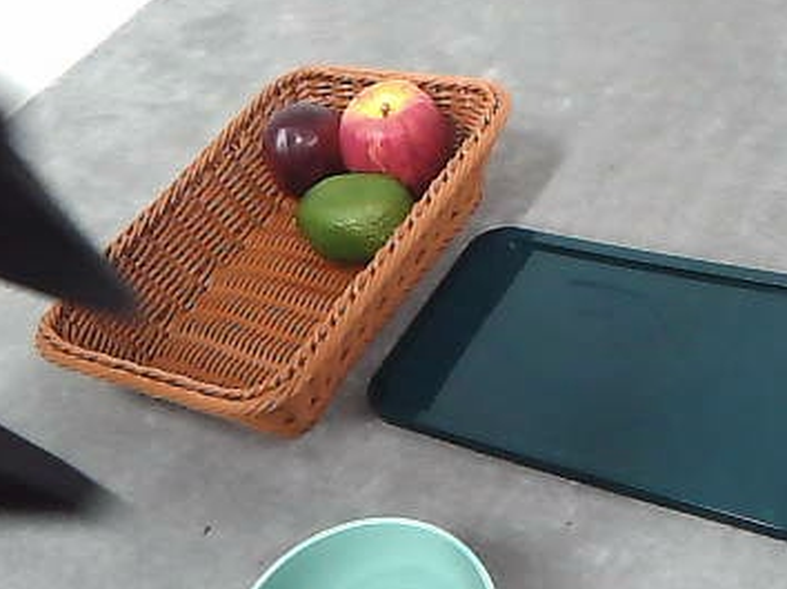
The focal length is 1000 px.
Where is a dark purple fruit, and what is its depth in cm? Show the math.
Pixel: (301, 145)
Opposite edges: (269, 162), (337, 129)
Apparent size = √((337 − 269)² + (162 − 129)²) = 76 px
Physical size ≈ 5.0 cm
Depth = focal length × physical size ÷ apparent size = 1000 × 5.0 ÷ 76 = 65.8 cm
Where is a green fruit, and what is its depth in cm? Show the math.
Pixel: (354, 214)
Opposite edges: (317, 249), (383, 175)
Apparent size = √((383 − 317)² + (249 − 175)²) = 99 px
Physical size ≈ 6.1 cm
Depth = focal length × physical size ÷ apparent size = 1000 × 6.1 ÷ 99 = 61.6 cm
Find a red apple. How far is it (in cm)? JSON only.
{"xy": [392, 130], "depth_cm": 61.8}
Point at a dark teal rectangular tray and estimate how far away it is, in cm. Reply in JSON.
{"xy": [643, 376], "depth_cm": 53.8}
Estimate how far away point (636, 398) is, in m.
0.53
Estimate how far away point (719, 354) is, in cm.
53.5
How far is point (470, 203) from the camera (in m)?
0.65
